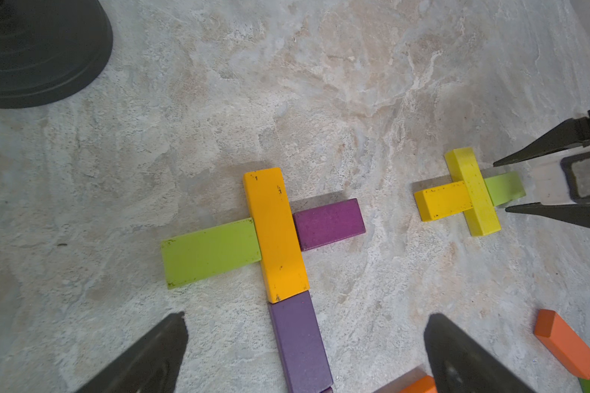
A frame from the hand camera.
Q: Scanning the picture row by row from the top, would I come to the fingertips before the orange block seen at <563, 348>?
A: Yes.
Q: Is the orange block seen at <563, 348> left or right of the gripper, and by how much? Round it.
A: Probably 25 cm right.
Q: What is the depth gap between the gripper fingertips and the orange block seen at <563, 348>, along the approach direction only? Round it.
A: That'd be 9 cm.
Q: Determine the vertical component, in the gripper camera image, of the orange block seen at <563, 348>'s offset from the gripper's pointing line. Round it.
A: Should be 16 cm down.
